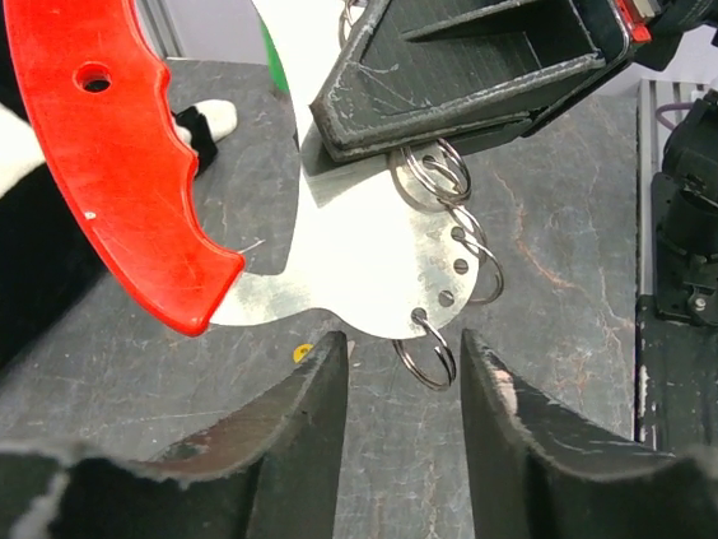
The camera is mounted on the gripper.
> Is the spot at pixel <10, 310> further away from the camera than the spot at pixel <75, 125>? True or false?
True.
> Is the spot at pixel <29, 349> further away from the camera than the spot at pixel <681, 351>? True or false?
True.
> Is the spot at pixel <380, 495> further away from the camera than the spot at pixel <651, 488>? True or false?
True.
